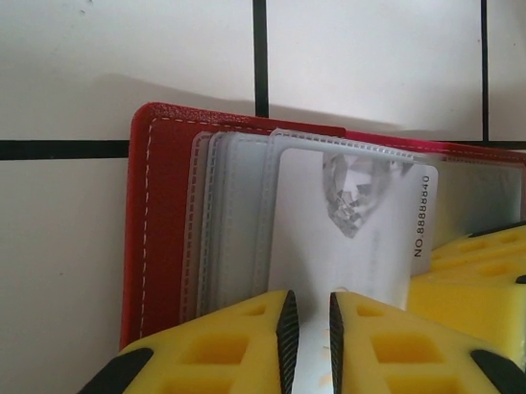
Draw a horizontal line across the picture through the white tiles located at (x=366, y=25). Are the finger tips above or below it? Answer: The finger tips appear below the white tiles located at (x=366, y=25) in the picture.
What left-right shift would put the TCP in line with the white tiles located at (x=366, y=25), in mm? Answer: Roughly 18 millimeters to the right for the white tiles located at (x=366, y=25).
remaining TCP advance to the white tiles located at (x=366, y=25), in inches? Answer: Still 2.4 inches.
